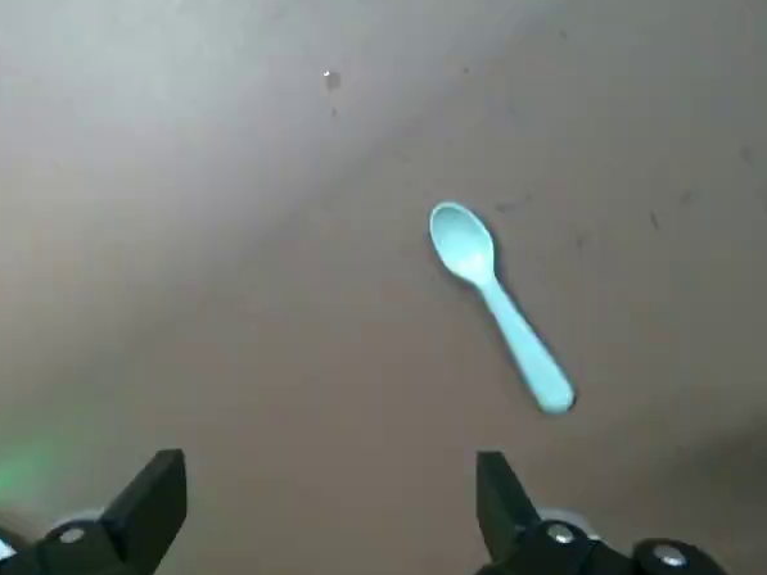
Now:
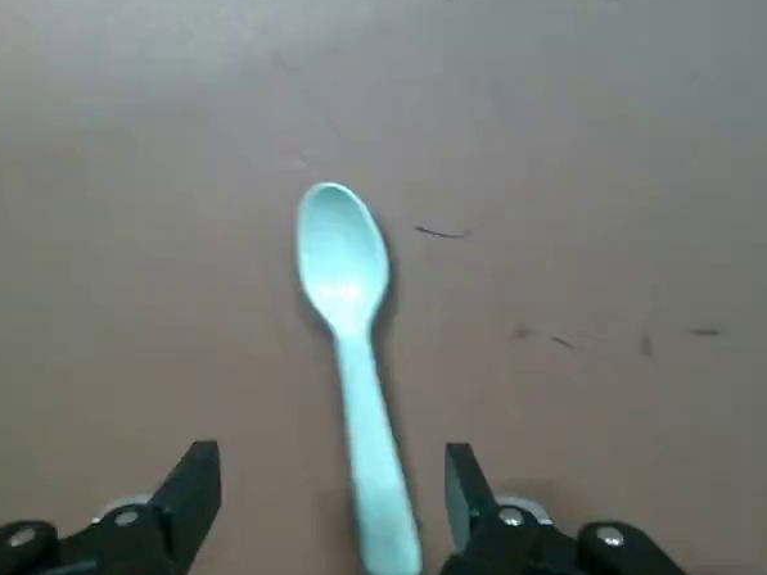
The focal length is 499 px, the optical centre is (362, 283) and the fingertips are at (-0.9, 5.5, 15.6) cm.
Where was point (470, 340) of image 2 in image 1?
[553, 257]
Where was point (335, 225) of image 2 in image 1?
[452, 226]
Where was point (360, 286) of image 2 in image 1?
[480, 253]
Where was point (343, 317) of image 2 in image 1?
[477, 274]
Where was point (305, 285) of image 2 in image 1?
[448, 265]
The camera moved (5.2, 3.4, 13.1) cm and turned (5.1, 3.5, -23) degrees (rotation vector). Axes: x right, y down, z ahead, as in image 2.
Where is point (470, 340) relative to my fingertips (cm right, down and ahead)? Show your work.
In image 1: (553, 257)
Lens distortion: small
Without the rotation = (553, 257) rotated by (-5.1, -3.5, 23) degrees = (507, 370)
Disparity in x = 507 - 470 = 37 px
Pixels from centre = 507 - 362 = 145 px
Depth = (focal length * move right - pixels from centre * move ahead) / disparity = (499 * 5.2 - 145 * 13.1) / 37 = (2594.8 - 1899.5) / 37 = 695.3 / 37 = 18.8 cm
Right of the camera = (x - centre x) * depth / focal length = (470 - 362) * 18.8 / 499 = 4.1 cm
Down from the camera = (y - centre y) * depth / focal length = (340 - 283) * 18.8 / 499 = 2.1 cm
Offset = (right, down, depth) - fingertips = (4.1, 2.1, 18.8) - (-0.9, 5.5, 15.6) = (5.0, -3.4, 3.2) cm
Is that point where the fingertips would close? no
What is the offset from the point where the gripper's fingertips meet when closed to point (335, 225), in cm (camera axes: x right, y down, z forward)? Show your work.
In image 1: (452, 226)
Lens distortion: small
Without the rotation = (452, 226) rotated by (-5.1, -3.5, 23) degrees = (428, 303)
Disparity in x = 428 - 335 = 93 px
Pixels from centre = 428 - 362 = 66 px
Depth = (focal length * move right - pixels from centre * move ahead) / disparity = (499 * 5.2 - 66 * 13.1) / 93 = (2594.8 - 864.6) / 93 = 1730.2 / 93 = 18.6 cm
Right of the camera = (x - centre x) * depth / focal length = (335 - 362) * 18.6 / 499 = -1.0 cm
Down from the camera = (y - centre y) * depth / focal length = (225 - 283) * 18.6 / 499 = -2.2 cm
Offset = (right, down, depth) - fingertips = (-1.0, -2.2, 18.6) - (-0.9, 5.5, 15.6) = (-0.1, -7.7, 3.0) cm
Is that point where the fingertips would close? no
